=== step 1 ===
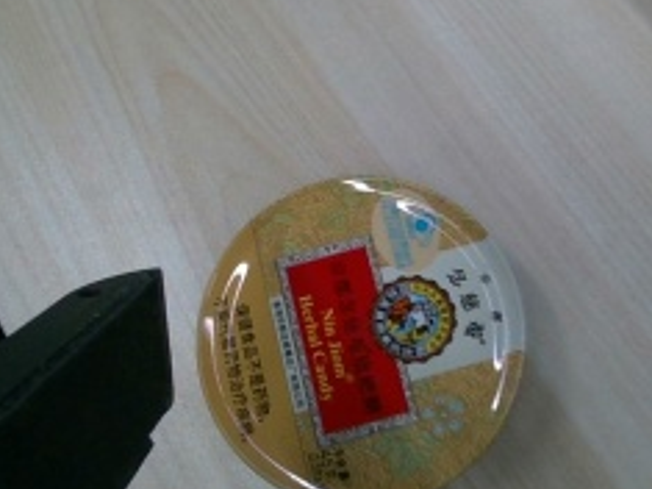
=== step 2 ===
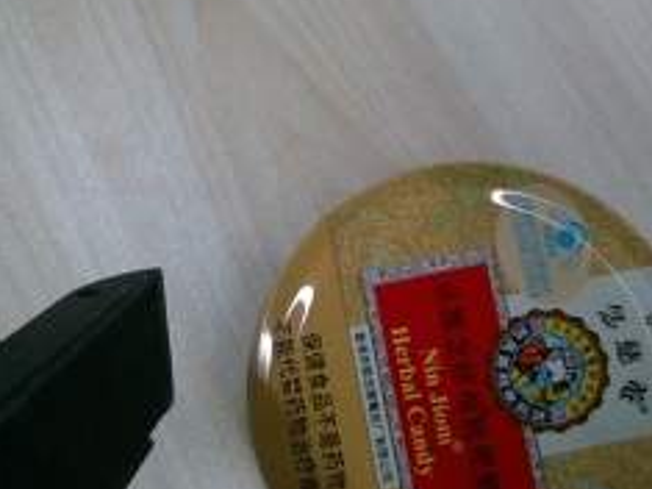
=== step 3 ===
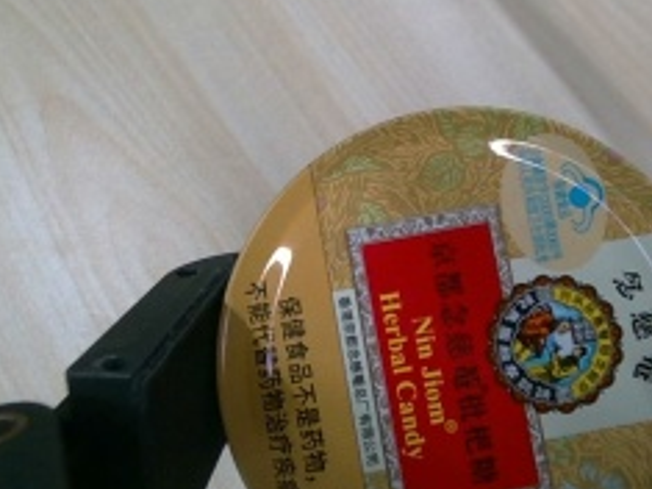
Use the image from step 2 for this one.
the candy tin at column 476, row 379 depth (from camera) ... 88mm
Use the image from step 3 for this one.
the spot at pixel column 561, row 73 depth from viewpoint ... 163mm
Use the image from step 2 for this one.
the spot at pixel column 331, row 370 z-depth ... 92mm
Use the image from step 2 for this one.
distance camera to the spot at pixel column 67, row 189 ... 128mm
